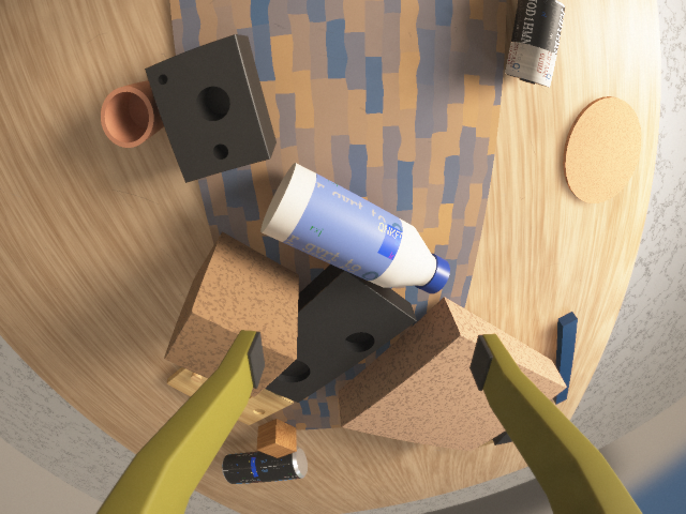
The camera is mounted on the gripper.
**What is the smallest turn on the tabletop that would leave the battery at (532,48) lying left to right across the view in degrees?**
84°

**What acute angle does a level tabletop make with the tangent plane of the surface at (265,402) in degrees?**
0°

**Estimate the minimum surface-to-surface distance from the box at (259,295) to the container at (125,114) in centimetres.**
9.2 cm

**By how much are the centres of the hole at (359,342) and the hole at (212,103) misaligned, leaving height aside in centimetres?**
23.3 cm

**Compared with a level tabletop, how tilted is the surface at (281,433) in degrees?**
90°

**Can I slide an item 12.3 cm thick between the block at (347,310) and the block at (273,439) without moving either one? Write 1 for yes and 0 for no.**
0

